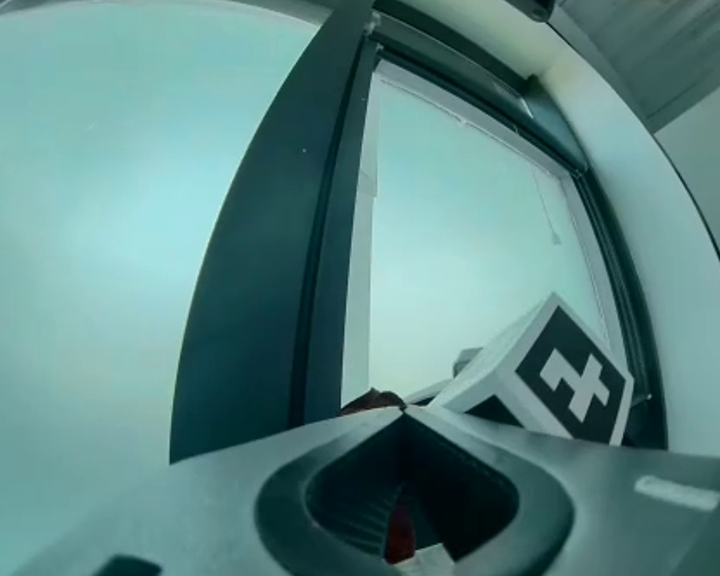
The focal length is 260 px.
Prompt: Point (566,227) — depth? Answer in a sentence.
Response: Its depth is about 645 mm.

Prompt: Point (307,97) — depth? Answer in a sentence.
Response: Its depth is about 271 mm.

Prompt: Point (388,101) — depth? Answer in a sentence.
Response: Its depth is about 519 mm.

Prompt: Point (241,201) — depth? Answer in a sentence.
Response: Its depth is about 204 mm.

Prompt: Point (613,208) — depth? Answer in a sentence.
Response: Its depth is about 611 mm.

